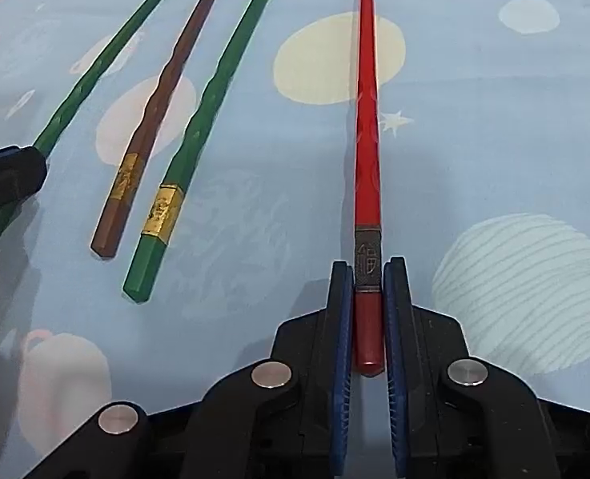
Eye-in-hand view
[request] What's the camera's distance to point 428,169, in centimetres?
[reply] Maybe 14.6 cm.
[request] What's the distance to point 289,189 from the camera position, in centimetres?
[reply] 15.6 cm, roughly.
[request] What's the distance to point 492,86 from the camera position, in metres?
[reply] Maybe 0.154 m.
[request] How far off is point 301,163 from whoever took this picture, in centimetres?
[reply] Roughly 16.0 cm from the viewpoint.
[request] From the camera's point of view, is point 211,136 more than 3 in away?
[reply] Yes.
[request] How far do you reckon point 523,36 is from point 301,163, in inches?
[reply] approx 3.9 in
